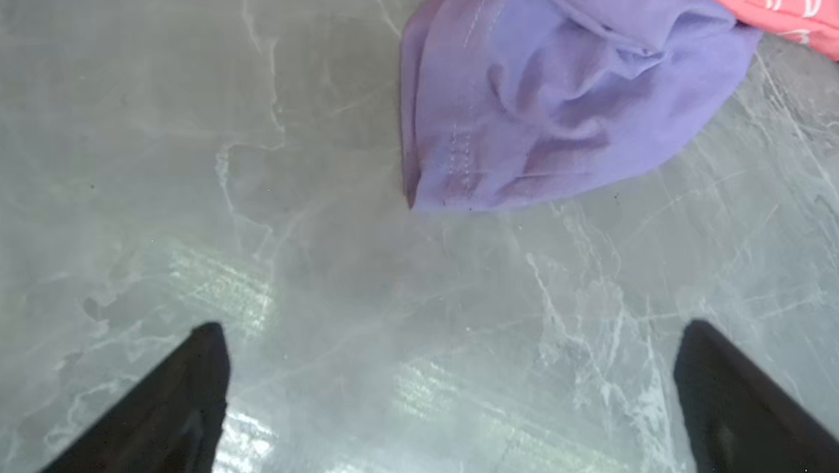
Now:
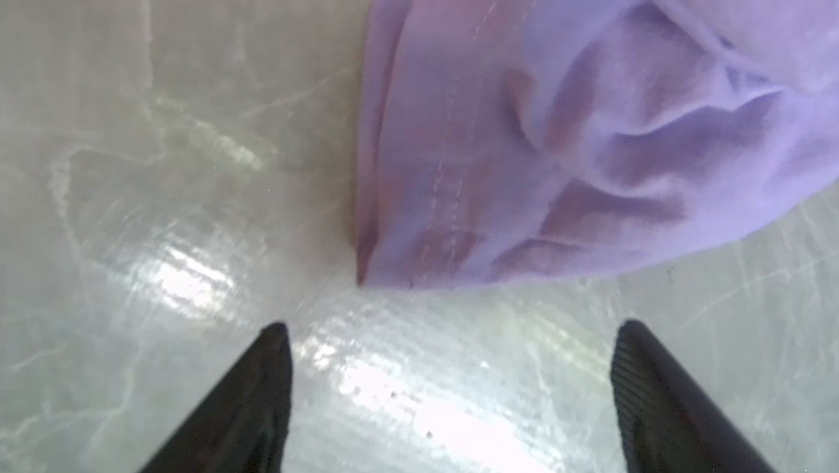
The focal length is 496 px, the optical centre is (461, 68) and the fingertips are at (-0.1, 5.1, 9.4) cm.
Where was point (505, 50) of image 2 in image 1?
[483, 51]
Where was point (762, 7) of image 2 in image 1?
out of view
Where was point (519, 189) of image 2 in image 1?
[506, 144]
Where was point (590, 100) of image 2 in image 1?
[540, 79]
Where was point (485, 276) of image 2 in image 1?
[491, 201]
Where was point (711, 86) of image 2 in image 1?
[608, 58]
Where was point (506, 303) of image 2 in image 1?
[508, 227]
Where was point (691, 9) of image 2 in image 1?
[581, 10]
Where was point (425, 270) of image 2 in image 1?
[452, 196]
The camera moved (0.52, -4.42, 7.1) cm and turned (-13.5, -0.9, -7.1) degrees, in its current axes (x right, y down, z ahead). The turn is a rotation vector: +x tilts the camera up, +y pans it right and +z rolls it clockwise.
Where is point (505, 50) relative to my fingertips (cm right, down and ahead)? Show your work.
In image 1: (483, 51)
Lens distortion: small
Without the rotation = (483, 51) rotated by (13.5, 0.9, 7.1) degrees = (501, -65)
Parallax in y = -65 - 50 = -115 px
Pixels from centre = -65 - 68 = -133 px
Depth = (focal length * move down - pixels from centre * move ahead) / parallax = (496 * (-4.42) - (-133) * 7.1) / (-115) = (-2192.32 - (-944.3)) / (-115) = -1248.02 / (-115) = 10.9 cm
Right of the camera = (x - centre x) * depth / focal length = (505 - 461) * 10.9 / 496 = 1.0 cm
Down from the camera = (y - centre y) * depth / focal length = (50 - 68) * 10.9 / 496 = -0.4 cm
Offset = (right, down, depth) - fingertips = (1.0, -0.4, 10.9) - (-0.1, 5.1, 9.4) = (1.1, -5.5, 1.5) cm
Between the fingers? no
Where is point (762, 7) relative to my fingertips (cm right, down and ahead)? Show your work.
In image 1: out of view, so can't triangulate
Depth: about 8.9 cm
Right of the camera = (x - centre x) * depth / focal length = (762 - 461) * 8.9 / 496 = 5.4 cm
Down from the camera = (y - centre y) * depth / focal length = (7 - 68) * 8.9 / 496 = -1.1 cm
Offset = (right, down, depth) - fingertips = (5.4, -1.1, 8.9) - (-0.1, 5.1, 9.4) = (5.5, -6.2, -0.5) cm
Between the fingers? no
